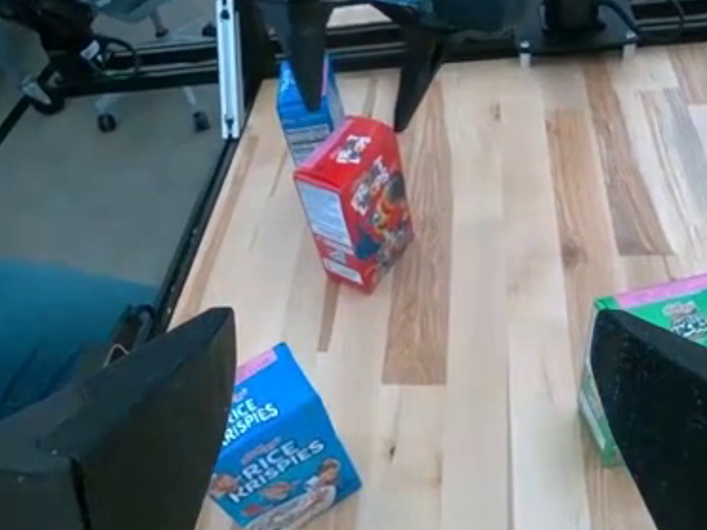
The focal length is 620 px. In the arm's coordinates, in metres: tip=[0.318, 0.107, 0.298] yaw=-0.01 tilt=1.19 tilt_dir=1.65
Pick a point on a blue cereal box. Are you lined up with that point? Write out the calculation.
Blue cereal box: pixel (284, 475)
Where the gripper would land, going straight down: below the image
Gap right in the image ≈ -0.102 m
Gap up in the image ≈ 0.090 m
Image right, in the arm's axes = (cos(yaw), sin(yaw)) = (cos(-0.01), sin(-0.01)) = (1.000, -0.010)
Image up, in the arm's axes = (-sin(yaw), cos(yaw)) = (0.010, 1.000)
Move = gap right × image right + gap up × image up = -0.102 × (1.000, -0.010) + 0.090 × (0.010, 1.000) = (-0.101, 0.091) m
Target = tip + move = (0.318, 0.107) + (-0.101, 0.091) = (0.217, 0.198) m
Length of the move = √((-0.101)² + 0.091²) = 0.136 m
Lined up (within 0.02 m)? 0.136 ≥ 0.02, so no
